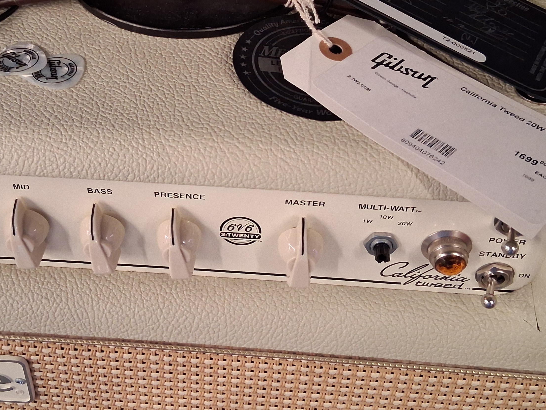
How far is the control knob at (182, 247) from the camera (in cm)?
29.7
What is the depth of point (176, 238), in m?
0.290
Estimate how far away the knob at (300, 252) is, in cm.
29.4
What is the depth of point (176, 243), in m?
0.290
